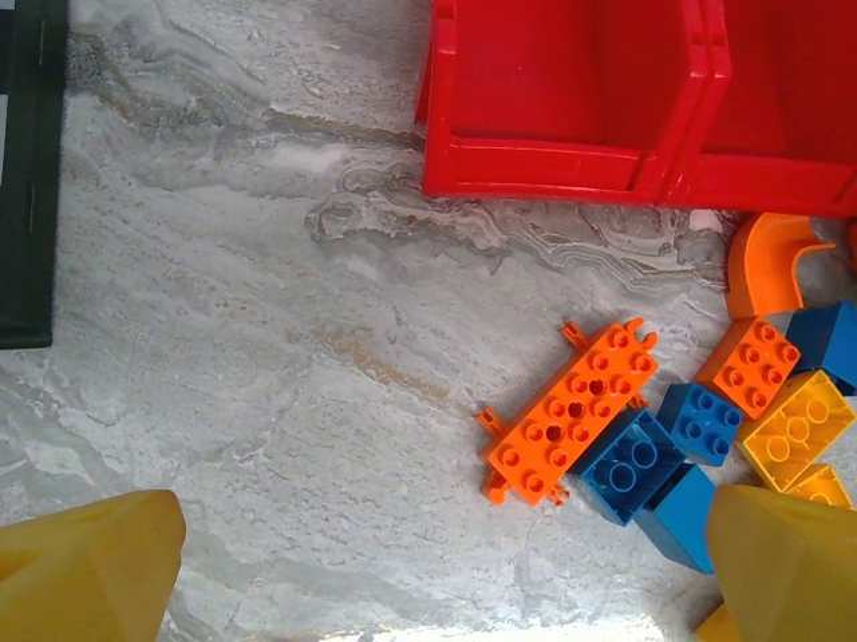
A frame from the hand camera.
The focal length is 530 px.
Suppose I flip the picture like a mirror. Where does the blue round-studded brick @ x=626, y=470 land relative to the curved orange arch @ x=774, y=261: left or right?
right
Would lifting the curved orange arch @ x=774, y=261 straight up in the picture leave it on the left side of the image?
no
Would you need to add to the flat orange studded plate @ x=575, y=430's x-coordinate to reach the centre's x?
no
